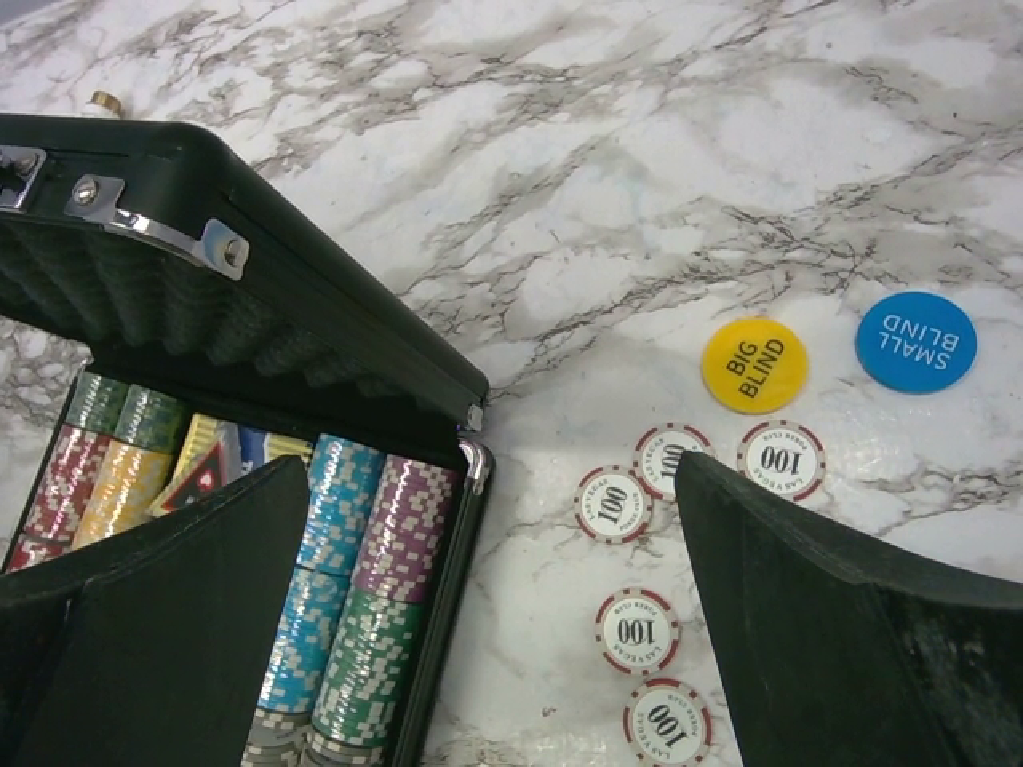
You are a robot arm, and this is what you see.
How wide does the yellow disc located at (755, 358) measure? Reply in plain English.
About 2.0 inches across.

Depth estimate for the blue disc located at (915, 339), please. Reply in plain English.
11.7 inches.

